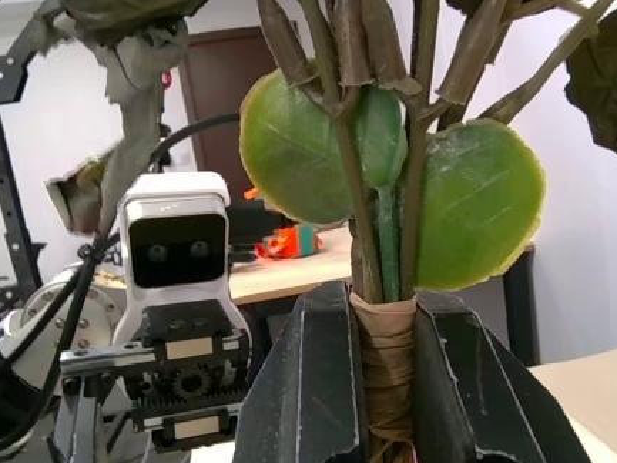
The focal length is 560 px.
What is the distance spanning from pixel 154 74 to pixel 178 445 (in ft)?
0.603

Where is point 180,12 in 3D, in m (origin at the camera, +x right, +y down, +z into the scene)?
(-0.020, -0.034, 0.089)

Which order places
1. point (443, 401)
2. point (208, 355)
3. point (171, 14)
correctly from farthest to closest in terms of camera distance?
point (208, 355) > point (171, 14) > point (443, 401)

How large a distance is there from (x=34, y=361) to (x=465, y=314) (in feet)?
0.937

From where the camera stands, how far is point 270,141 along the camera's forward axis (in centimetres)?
8.8

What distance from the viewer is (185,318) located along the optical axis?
236mm

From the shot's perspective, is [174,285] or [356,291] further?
[174,285]

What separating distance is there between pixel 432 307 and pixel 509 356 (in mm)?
15

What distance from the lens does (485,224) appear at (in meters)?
0.082

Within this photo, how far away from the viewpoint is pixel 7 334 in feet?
0.975

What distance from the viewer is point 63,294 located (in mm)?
286

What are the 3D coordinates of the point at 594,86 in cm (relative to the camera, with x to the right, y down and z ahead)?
(5.4, -2.8, 10.5)

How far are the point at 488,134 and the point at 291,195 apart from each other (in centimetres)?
3.1

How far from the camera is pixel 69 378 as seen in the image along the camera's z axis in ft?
0.699

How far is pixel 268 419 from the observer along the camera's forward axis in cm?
6.4

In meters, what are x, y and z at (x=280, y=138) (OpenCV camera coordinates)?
(-0.004, -0.014, 0.087)

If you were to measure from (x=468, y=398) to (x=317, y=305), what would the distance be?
29 millimetres

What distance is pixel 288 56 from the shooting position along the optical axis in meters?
0.086

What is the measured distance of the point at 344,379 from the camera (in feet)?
0.224

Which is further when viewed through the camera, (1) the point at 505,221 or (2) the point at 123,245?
(2) the point at 123,245

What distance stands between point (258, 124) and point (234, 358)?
16.9 cm

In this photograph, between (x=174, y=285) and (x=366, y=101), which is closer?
(x=366, y=101)

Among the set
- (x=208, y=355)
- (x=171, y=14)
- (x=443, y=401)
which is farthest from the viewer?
(x=208, y=355)
